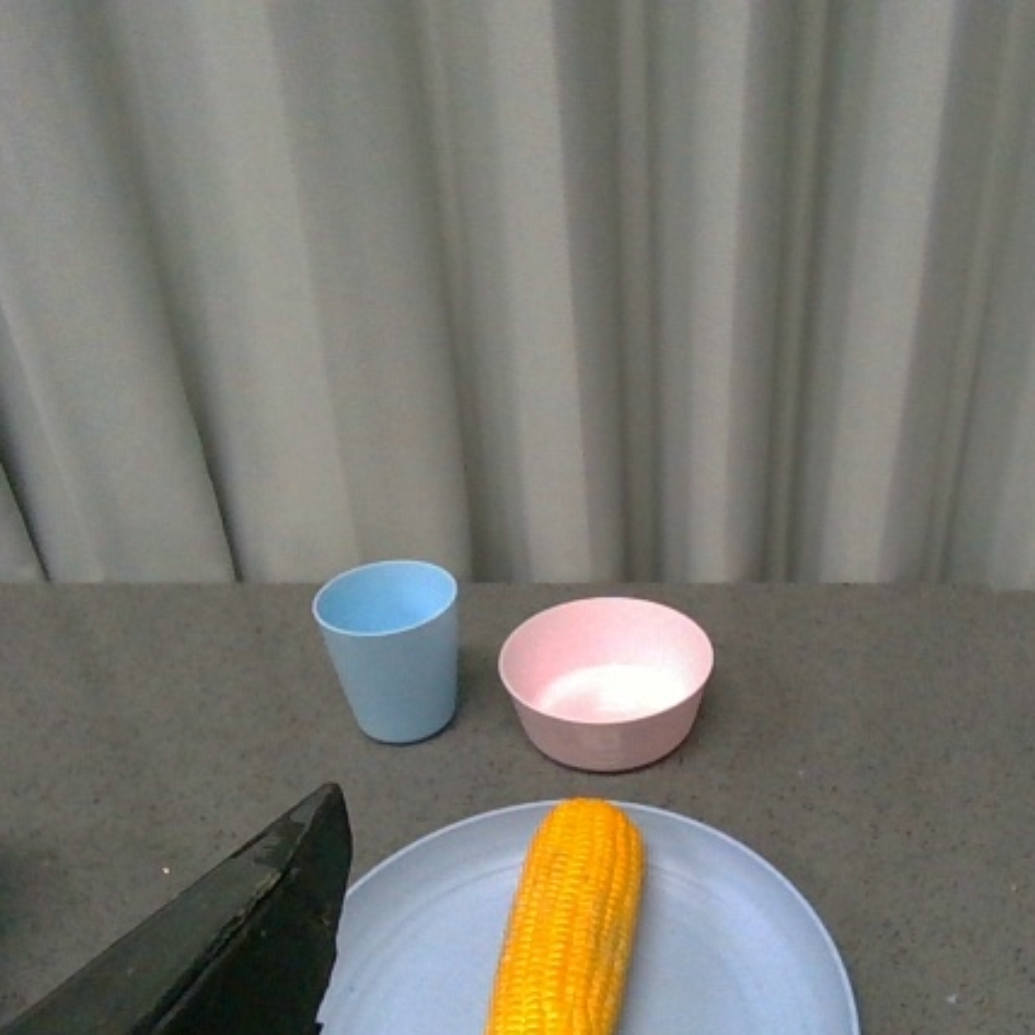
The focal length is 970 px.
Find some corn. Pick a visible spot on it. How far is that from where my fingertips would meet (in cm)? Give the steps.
Where the fingertips would meet: pixel (724, 808), depth ≈ 10.0 cm
Corn: pixel (564, 970), depth ≈ 35.7 cm
Ahead = object depth - fingertip depth = 35.7 - 10.0 = 25.7 cm
Right of the fingertips ≈ -3.9 cm
Down from the fingertips ≈ 11.8 cm
Straight-line distance = √(ahead² + right² + down²) = √(25.7² + (-3.9)² + 11.8²) = 28.5 cm
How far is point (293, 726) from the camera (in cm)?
56.3
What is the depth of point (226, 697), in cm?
59.0
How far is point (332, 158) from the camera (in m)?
0.55
